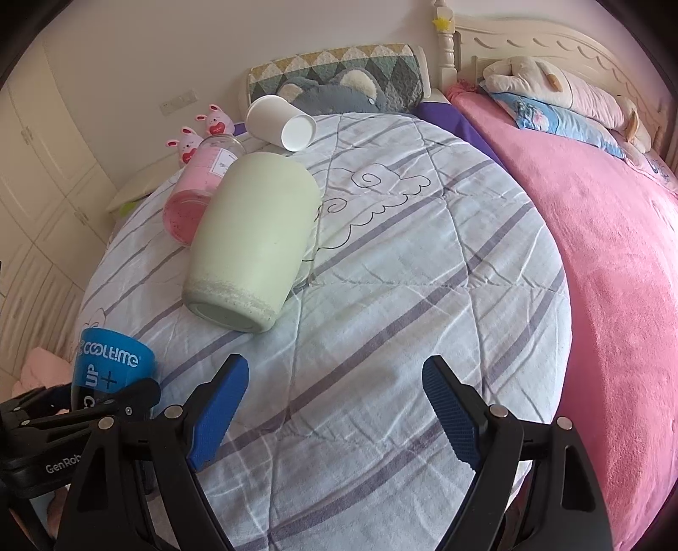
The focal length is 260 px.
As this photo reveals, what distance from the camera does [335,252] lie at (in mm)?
186

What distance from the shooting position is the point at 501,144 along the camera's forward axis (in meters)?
0.51

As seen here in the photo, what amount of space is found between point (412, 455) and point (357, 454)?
1.07 inches

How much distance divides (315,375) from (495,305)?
11.5 cm

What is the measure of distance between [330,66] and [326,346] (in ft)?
3.32

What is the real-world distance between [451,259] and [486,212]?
0.07 metres

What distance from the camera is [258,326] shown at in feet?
0.48

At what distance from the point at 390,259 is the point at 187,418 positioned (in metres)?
0.15

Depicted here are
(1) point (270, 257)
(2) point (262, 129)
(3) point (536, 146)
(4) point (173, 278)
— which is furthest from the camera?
(3) point (536, 146)

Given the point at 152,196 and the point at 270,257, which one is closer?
the point at 270,257

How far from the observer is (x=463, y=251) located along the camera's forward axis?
16.5 centimetres

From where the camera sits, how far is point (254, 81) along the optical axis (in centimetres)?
74.9

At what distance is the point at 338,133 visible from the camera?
1.002 ft

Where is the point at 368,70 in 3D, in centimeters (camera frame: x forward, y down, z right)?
(67.9, -78.7, 12.5)

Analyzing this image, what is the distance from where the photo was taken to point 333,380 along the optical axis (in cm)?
13.5

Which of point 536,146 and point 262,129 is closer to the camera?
point 262,129

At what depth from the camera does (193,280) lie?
4.97 inches

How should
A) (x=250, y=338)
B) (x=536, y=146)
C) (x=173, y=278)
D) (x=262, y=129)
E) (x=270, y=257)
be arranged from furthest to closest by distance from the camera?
(x=536, y=146) > (x=262, y=129) > (x=173, y=278) > (x=250, y=338) > (x=270, y=257)

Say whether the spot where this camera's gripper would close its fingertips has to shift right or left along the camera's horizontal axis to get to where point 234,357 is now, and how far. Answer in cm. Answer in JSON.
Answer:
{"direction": "left", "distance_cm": 4.4}

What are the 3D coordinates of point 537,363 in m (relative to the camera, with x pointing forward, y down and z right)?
(0.114, 0.043, 0.120)

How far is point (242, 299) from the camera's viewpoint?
12.6 cm

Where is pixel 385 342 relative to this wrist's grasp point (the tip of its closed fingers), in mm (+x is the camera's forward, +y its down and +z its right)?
(12, -8, 28)

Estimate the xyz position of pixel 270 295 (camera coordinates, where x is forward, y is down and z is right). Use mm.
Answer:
(139, 3, -34)

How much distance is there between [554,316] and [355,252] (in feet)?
0.49

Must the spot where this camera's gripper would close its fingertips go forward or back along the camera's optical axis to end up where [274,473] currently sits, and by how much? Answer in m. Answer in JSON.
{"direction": "back", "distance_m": 0.018}

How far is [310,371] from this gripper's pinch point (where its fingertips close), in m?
0.02
